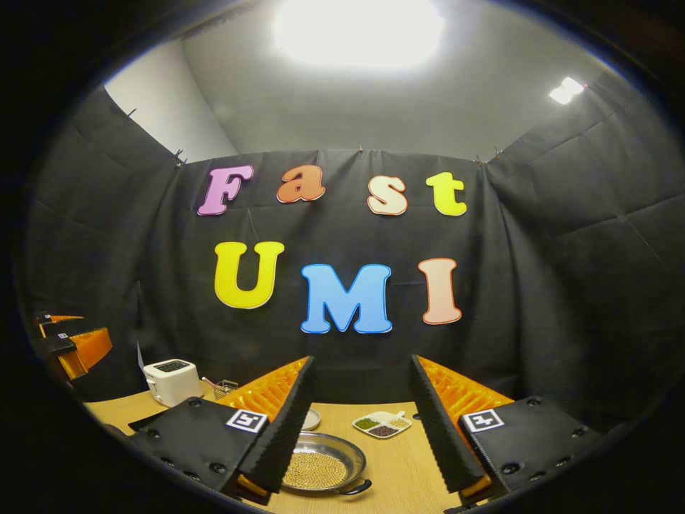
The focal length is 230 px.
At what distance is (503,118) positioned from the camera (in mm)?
1544

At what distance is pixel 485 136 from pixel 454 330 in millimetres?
2509

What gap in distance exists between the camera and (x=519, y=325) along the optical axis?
0.689 meters

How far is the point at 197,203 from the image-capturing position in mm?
989

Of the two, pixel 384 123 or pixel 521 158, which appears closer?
pixel 521 158

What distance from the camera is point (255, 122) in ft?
6.718

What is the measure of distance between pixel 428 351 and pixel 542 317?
1.618 ft

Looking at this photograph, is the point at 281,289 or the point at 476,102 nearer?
the point at 281,289

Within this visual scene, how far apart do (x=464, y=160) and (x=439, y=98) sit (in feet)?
4.437

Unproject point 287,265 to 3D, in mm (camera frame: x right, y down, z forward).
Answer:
(-222, 40, 911)

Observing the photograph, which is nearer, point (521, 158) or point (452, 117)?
point (521, 158)

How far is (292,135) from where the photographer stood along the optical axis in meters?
2.300

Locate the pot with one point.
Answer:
(327, 467)

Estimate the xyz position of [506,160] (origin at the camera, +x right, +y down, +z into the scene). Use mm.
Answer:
(770, -539, 793)

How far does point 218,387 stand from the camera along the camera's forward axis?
59.4 cm

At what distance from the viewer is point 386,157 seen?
3.360 feet

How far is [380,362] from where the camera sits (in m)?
0.804

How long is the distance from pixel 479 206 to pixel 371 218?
529 millimetres

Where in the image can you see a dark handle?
[357,490]
